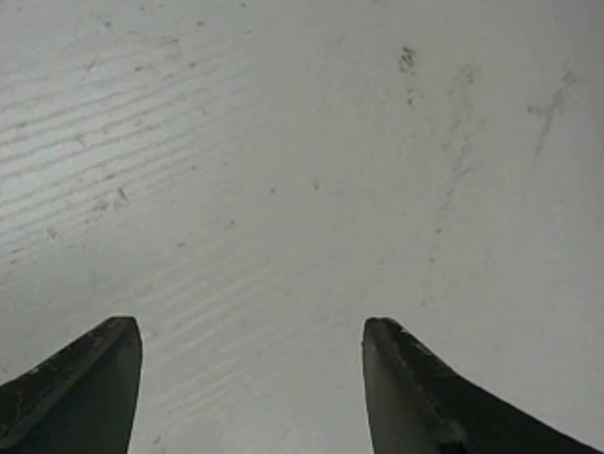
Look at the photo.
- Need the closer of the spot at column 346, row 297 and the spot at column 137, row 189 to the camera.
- The spot at column 137, row 189
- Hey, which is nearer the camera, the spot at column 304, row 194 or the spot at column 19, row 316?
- The spot at column 19, row 316
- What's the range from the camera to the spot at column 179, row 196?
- 8.6 inches
